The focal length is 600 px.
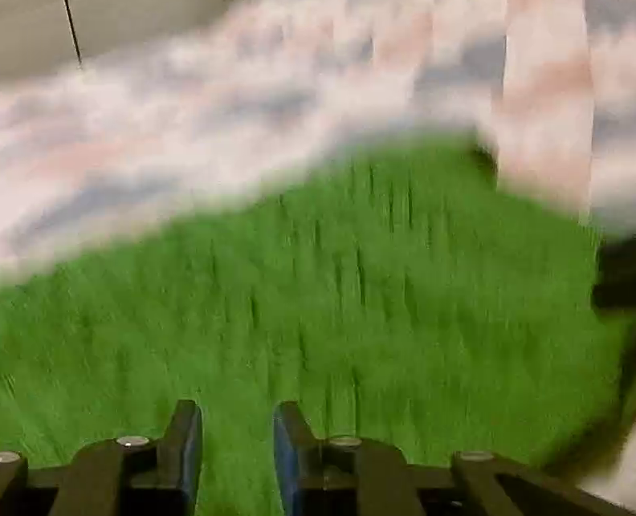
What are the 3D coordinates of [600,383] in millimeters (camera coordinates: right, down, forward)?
(115, 49, 216)

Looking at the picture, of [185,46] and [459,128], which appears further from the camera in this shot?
[185,46]

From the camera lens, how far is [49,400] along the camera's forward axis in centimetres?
22.7

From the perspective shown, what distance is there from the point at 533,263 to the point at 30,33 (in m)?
2.221

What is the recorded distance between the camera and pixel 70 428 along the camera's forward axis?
21.1cm

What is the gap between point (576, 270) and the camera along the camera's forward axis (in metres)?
0.286

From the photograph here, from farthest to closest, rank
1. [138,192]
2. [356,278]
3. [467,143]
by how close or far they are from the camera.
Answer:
[138,192], [467,143], [356,278]

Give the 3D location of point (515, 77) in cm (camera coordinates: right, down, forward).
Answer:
(25.5, -22.6, 70.2)

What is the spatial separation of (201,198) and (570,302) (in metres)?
0.344

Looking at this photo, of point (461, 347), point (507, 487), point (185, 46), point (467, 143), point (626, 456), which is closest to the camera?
point (507, 487)

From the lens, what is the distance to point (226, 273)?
300 mm

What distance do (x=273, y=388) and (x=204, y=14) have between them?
7.916ft

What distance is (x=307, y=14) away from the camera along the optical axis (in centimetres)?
114.5

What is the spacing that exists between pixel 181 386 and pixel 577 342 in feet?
0.554

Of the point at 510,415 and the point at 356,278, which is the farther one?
the point at 356,278

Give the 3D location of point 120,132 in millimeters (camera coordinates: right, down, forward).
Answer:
(-252, -164, 729)

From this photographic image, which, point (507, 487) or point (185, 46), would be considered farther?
point (185, 46)

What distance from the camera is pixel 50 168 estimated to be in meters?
0.628

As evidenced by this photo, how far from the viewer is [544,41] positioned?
0.702 metres

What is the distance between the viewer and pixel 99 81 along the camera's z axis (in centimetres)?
108.5

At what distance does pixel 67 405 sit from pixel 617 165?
410mm

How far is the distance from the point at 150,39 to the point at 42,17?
0.462m

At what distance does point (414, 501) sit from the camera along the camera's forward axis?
0.081 m
